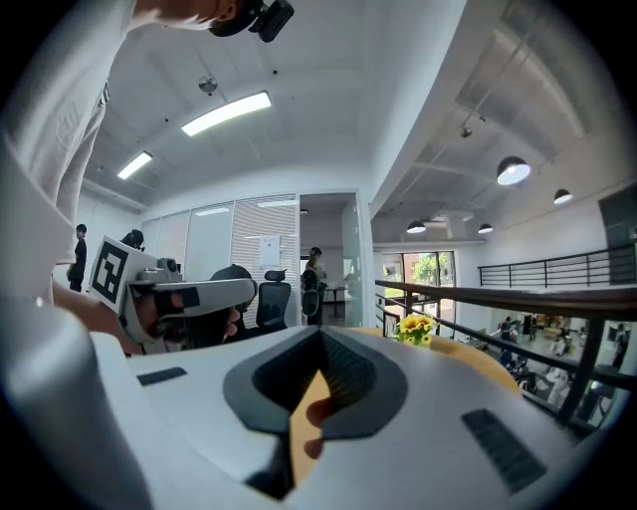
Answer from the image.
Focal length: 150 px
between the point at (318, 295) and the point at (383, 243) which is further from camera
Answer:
the point at (383, 243)
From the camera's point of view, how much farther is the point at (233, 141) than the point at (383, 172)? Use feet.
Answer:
2.2 ft
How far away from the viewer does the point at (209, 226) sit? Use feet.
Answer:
7.1 ft
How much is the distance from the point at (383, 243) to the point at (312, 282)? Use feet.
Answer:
10.0 ft
